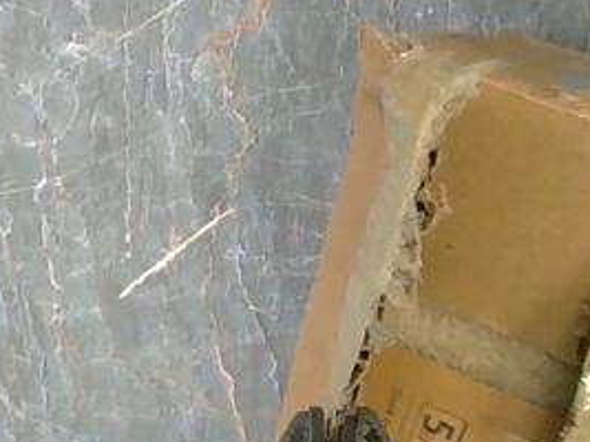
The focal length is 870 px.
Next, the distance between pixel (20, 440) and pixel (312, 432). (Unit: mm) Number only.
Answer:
318
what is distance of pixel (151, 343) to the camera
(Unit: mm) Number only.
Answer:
367
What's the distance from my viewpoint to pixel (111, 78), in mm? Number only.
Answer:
350
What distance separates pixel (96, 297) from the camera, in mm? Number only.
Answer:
374
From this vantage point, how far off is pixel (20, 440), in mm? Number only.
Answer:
406
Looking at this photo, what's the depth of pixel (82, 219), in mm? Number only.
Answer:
368
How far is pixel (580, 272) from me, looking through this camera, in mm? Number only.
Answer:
164
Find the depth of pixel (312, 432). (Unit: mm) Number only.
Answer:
126
